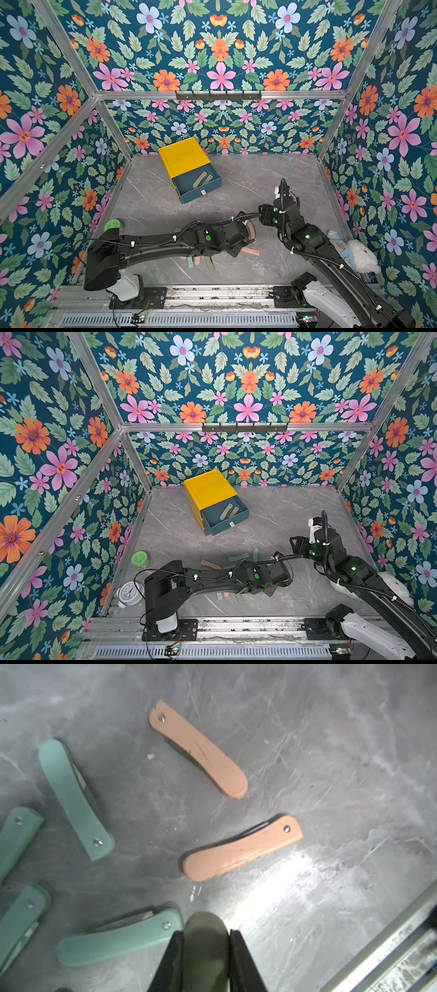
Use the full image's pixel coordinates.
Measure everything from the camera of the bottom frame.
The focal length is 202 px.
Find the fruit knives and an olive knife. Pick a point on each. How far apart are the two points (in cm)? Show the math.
Fruit knives: at (199, 748), depth ≈ 16.3 cm
Olive knife: at (205, 960), depth ≈ 8.2 cm
Offset in the image plane ≈ 11.0 cm
Depth offset = 16.3 − 8.2 = 8.1 cm
Straight-line distance = √(offset in the image plane² + depth offset²) = √(11.0² + 8.1²) = 13.7 cm
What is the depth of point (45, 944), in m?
0.159
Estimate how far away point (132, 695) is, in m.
0.171
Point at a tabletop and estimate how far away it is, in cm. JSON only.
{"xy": [337, 739], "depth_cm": 17.5}
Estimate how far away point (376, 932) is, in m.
0.166
